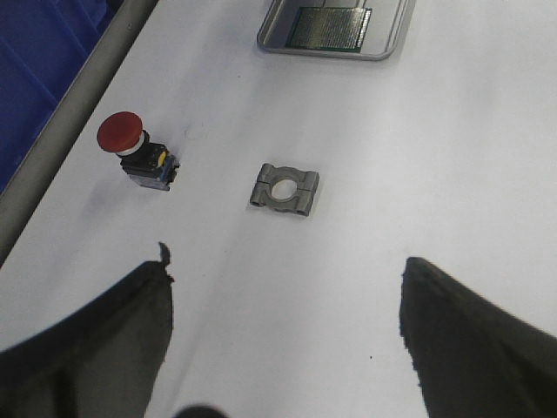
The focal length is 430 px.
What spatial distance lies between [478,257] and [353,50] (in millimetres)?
231

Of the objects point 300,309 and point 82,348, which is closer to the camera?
point 82,348

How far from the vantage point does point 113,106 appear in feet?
1.471

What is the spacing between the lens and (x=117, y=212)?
39.7 cm

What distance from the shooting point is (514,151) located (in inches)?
13.84

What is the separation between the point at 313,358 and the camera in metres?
0.313

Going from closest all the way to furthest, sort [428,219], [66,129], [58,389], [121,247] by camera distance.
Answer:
[58,389] → [428,219] → [121,247] → [66,129]

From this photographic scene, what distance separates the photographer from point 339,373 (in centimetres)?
30.5

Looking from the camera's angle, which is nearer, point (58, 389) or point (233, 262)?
point (58, 389)

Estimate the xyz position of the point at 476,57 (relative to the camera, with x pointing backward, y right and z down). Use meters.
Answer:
(-0.402, 0.183, -0.124)

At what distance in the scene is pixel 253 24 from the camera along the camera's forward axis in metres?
0.479

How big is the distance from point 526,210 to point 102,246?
13.85 inches

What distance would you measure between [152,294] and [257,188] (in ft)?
0.871

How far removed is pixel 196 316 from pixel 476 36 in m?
0.362

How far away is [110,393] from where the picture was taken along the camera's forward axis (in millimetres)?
81

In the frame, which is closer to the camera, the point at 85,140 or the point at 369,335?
the point at 369,335

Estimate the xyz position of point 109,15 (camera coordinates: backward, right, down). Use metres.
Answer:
(-0.461, -0.181, -0.187)

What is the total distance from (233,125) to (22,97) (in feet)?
0.602

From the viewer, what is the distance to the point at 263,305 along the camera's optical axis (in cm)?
33.7

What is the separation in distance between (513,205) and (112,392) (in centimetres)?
32.8

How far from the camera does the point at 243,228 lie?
37.1 centimetres

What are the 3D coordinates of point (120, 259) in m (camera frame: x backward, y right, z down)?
(-0.377, -0.139, 0.059)

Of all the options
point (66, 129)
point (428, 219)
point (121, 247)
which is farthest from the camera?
point (66, 129)
